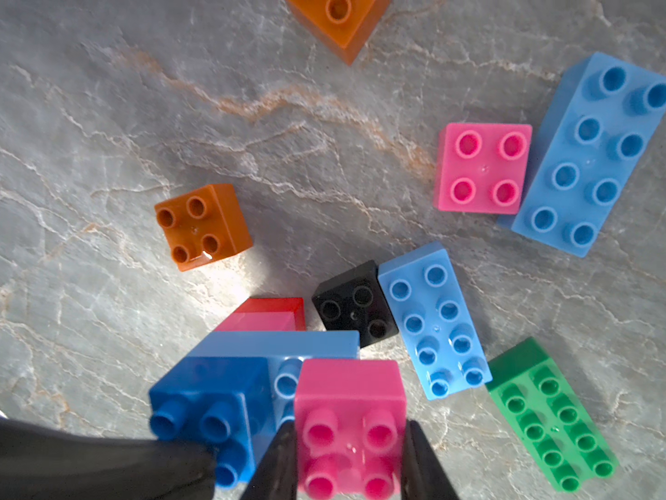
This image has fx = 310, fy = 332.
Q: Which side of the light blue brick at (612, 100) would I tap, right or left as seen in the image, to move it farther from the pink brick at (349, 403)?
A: Left
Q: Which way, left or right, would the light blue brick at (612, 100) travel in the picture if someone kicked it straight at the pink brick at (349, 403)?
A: Left
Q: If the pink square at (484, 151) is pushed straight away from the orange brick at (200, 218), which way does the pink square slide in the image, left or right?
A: Right
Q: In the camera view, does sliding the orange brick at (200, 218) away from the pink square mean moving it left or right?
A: Left
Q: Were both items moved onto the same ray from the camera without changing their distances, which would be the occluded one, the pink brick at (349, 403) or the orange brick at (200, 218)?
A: The orange brick
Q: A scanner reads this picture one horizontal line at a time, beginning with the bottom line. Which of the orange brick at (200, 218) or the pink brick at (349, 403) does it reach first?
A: The pink brick
